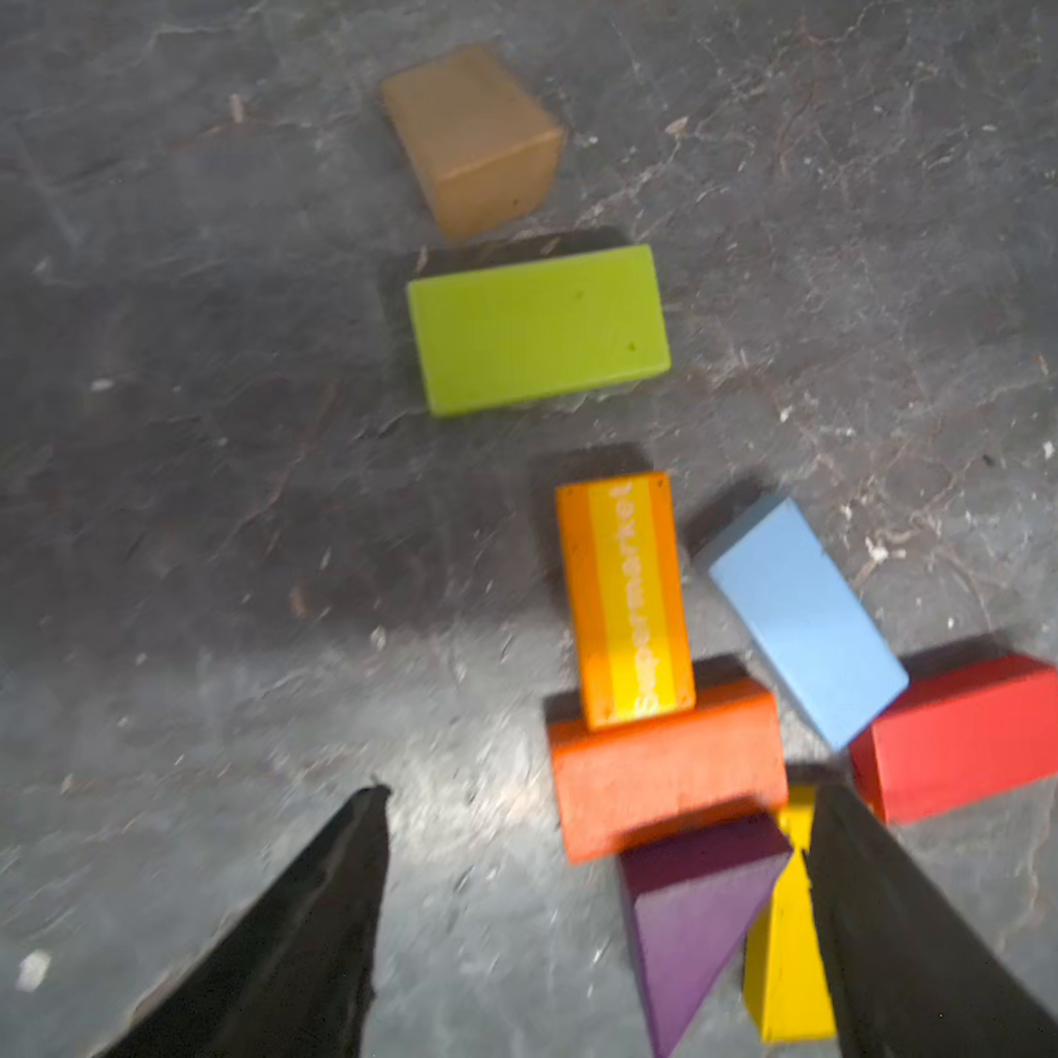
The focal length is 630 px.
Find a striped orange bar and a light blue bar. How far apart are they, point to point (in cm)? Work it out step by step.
Striped orange bar: at (626, 601), depth ≈ 15.8 cm
Light blue bar: at (804, 616), depth ≈ 16.7 cm
Gap across the image ≈ 4.7 cm
Depth gap = 16.7 − 15.8 = 0.9 cm
Total distance = √(gap across the image² + depth gap²) = √(4.7² + 0.9²) = 4.8 cm
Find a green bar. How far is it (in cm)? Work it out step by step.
Location: (537, 327)
Edges: (419, 350), (660, 306)
Size in the image = √((660 − 419)² + (350 − 306)²) = 245 px
Physical size ≈ 5.9 cm
Depth = focal length × physical size / size in the image = 630 × 5.9 / 245 = 15.2 cm
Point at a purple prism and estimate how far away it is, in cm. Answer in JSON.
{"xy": [691, 917], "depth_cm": 15.0}
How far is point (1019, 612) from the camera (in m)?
0.196
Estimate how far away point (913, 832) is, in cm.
19.2
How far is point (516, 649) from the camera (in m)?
0.169
